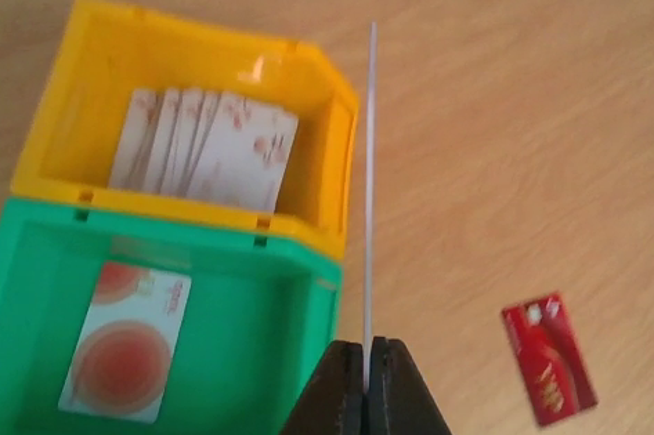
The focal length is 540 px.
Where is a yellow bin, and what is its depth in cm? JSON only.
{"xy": [119, 50], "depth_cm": 32.5}
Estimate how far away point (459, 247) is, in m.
0.40
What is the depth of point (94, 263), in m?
0.33
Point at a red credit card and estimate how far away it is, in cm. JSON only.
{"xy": [539, 330], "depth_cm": 39.7}
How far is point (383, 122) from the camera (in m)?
0.42
